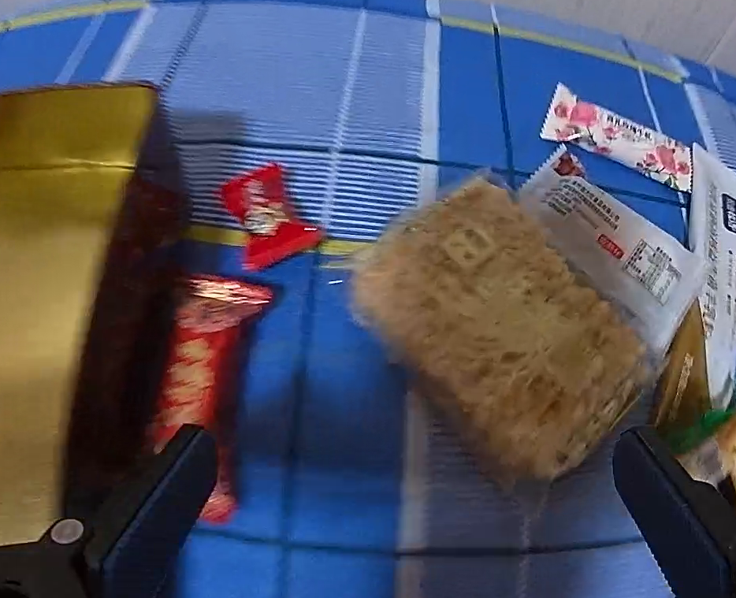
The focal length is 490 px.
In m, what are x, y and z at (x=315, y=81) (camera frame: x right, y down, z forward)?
(-0.028, -0.108, 0.224)

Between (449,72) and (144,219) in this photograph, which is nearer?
(144,219)

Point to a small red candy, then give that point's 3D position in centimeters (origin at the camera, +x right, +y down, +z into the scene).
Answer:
(265, 217), at (-4.0, -3.1, 18.2)

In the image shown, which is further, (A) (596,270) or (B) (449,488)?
(A) (596,270)

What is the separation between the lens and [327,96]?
221mm

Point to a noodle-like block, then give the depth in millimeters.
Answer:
(498, 336), 160 millimeters

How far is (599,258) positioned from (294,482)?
147 mm

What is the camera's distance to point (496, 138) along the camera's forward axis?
0.713ft

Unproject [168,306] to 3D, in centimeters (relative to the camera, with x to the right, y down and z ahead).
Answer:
(-7.2, 0.3, 16.3)

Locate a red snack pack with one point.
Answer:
(202, 359)

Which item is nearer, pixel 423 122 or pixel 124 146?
pixel 124 146

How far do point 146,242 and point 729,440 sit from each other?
224 mm

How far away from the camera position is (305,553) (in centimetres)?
14.6

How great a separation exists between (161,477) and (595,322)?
15.0 cm

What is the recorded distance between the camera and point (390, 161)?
20.8 cm

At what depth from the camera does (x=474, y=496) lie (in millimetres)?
156

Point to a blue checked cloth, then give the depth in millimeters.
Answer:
[340, 91], 223 millimeters

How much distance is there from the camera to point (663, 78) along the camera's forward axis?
0.249 metres

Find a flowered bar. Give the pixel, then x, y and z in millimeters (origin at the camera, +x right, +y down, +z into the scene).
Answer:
(616, 139), at (123, -80, 209)

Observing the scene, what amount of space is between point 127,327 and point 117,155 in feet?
0.304

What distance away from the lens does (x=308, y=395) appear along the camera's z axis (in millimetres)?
167

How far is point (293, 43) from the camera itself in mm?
234
